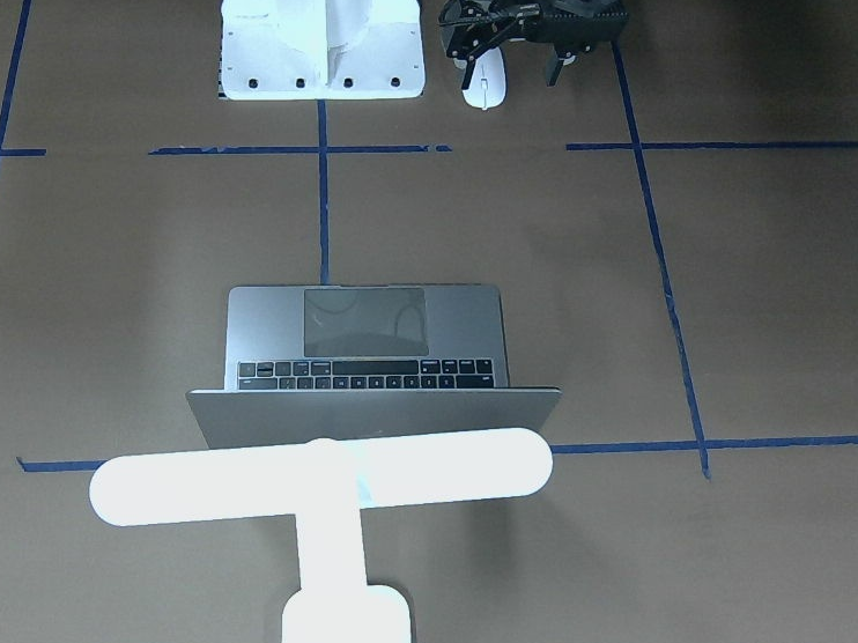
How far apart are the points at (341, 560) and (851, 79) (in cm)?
104.1
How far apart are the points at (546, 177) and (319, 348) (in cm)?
37.0
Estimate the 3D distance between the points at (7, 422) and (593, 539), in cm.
62.0
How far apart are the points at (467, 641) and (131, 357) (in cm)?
46.2
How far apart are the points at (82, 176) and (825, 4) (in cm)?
104.9
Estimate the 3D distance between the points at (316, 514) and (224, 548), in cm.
37.4
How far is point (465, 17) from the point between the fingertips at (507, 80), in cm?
11.0
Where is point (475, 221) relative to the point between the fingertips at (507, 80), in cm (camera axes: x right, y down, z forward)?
-1.2, 11.1, 16.7
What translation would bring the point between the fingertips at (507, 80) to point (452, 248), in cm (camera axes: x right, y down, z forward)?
-4.1, 14.6, 15.3
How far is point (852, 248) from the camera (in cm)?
97.0
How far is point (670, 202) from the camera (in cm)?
98.9
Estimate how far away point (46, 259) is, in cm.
91.7
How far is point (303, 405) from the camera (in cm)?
65.2
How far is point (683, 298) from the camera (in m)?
0.932
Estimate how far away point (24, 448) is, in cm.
82.4
